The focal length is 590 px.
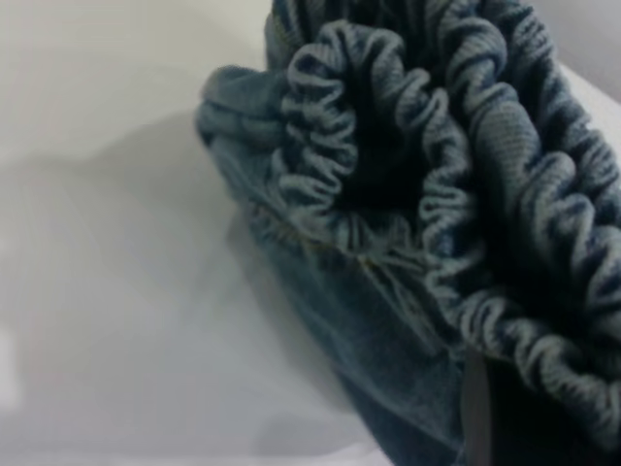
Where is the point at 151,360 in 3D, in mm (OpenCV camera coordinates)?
(-86, 63, 313)

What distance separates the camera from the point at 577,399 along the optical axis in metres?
0.108

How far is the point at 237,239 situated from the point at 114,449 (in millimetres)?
132

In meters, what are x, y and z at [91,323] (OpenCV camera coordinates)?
(-0.113, 0.042, 0.300)

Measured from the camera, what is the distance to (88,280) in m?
0.304

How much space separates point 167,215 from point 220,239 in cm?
3.4

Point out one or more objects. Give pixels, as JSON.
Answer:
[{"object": "ruched waistband", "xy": [427, 185]}]

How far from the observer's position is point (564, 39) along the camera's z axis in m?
0.686

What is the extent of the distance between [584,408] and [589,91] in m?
0.619

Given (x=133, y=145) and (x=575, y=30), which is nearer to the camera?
(x=133, y=145)

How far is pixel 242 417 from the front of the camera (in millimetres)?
334

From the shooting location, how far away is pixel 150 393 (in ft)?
1.013

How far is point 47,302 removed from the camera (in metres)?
0.290

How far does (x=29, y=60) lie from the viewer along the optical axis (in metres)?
0.312

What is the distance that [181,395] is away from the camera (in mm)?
318

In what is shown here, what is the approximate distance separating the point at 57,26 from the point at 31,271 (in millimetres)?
136

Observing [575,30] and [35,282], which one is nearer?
[35,282]
